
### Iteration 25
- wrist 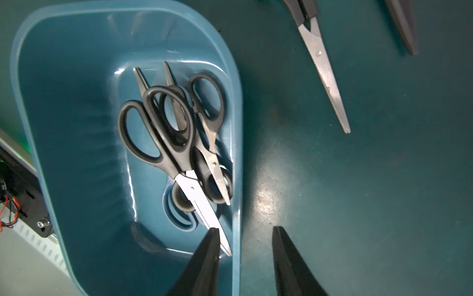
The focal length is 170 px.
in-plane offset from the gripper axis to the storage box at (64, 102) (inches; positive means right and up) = -5.8, 2.2

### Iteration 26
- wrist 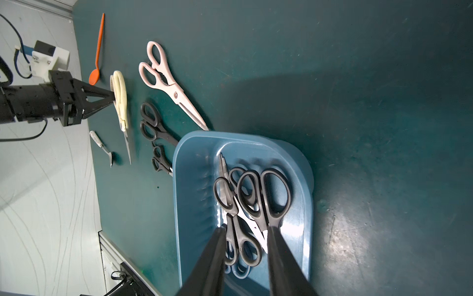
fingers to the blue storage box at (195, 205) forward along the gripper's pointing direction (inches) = 4.6

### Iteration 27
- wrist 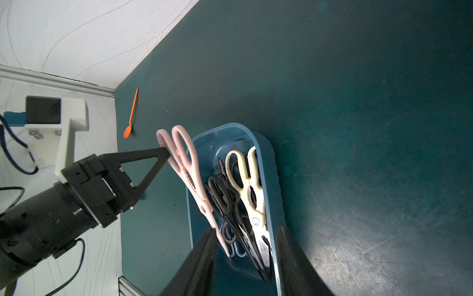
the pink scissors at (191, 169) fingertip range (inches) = 5.9
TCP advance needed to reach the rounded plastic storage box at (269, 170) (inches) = 4.9
